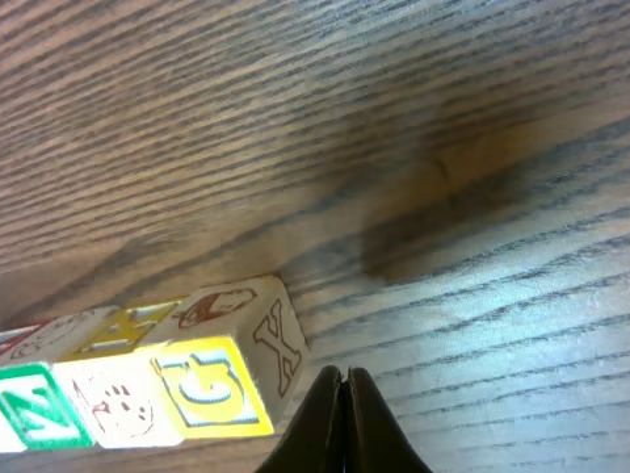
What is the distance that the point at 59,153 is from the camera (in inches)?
5.11

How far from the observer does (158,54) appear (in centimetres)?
10.9

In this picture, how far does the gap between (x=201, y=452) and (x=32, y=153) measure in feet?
0.39

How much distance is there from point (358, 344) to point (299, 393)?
0.03 m

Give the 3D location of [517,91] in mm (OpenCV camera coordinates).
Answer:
(44, -31, 89)

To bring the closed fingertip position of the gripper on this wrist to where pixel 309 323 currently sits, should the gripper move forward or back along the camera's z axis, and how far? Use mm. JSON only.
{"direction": "forward", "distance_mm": 33}

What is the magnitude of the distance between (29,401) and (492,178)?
14.1cm

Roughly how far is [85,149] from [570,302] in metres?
0.14

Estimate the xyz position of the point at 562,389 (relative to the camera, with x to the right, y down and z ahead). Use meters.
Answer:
(0.068, 0.042, 0.112)

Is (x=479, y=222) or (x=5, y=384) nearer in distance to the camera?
(x=479, y=222)

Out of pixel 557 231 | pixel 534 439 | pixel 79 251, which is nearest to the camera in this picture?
pixel 557 231

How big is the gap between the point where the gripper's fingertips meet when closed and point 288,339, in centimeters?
2.9

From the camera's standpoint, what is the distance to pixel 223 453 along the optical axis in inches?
6.36

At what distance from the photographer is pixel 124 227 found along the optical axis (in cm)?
13.4

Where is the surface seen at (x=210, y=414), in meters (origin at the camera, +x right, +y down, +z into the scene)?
(-0.026, 0.044, 0.107)

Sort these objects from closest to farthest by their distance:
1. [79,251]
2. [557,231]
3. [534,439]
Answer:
[557,231] < [534,439] < [79,251]

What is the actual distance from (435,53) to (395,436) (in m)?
0.08

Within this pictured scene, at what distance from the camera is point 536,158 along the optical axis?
0.09m

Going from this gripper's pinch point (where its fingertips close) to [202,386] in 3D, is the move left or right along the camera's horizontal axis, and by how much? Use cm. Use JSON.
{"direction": "left", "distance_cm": 3.3}

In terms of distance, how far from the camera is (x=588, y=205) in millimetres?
93

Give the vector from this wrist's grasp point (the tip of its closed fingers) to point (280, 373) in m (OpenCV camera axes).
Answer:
(-0.015, 0.001, 0.017)

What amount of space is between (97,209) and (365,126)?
0.284 ft

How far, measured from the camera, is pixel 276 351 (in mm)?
113

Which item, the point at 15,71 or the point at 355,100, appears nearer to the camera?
the point at 355,100

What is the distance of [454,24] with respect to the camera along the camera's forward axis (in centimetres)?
8.8

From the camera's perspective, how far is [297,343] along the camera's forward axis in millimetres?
125
